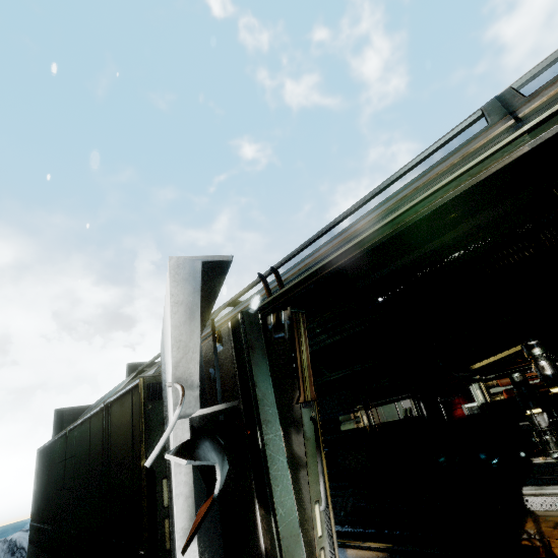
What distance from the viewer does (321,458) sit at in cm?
201

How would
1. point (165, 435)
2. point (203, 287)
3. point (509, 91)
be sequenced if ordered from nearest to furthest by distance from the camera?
point (165, 435) < point (203, 287) < point (509, 91)

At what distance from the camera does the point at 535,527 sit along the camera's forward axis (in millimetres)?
5146

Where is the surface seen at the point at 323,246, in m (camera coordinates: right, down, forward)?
(0.35, -0.25, 2.54)

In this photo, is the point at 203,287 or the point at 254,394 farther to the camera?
the point at 254,394

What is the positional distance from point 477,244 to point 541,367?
2821 mm

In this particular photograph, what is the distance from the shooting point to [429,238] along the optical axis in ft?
18.5

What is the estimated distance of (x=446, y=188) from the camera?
4.81ft

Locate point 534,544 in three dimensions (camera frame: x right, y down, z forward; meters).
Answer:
(3.65, 3.81, 4.62)

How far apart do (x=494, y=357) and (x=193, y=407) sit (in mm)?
8276

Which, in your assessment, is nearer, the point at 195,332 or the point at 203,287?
the point at 195,332

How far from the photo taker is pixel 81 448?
4.81m

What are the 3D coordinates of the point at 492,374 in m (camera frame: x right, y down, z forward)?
(5.52, 2.48, 8.35)

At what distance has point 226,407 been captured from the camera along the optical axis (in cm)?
163

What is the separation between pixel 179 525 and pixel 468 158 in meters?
2.36

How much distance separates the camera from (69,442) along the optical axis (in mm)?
5465

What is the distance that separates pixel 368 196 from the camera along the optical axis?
287cm

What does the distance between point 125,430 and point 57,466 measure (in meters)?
3.84

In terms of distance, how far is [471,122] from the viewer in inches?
93.4

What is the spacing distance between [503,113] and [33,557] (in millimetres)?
10219

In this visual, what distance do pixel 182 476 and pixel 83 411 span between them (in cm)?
908

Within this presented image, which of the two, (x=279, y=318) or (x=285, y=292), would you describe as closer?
(x=285, y=292)

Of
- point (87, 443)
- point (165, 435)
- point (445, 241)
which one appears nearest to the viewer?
point (165, 435)
